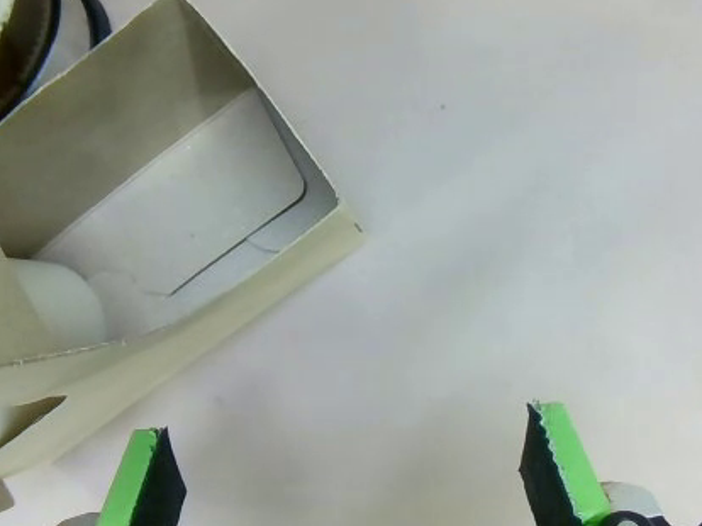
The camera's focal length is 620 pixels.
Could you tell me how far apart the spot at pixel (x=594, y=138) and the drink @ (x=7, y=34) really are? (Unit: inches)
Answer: About 9.3 inches.
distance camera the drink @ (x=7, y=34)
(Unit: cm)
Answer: 19.8 centimeters, roughly.
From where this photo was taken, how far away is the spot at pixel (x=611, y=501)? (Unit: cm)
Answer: About 9.7 centimeters from the camera.
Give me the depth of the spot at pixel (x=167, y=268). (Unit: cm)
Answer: Depth: 25.5 centimeters.
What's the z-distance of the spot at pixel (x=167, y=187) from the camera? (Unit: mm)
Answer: 259 millimeters from the camera.
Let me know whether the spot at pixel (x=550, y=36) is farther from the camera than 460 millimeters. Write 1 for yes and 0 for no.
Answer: 0
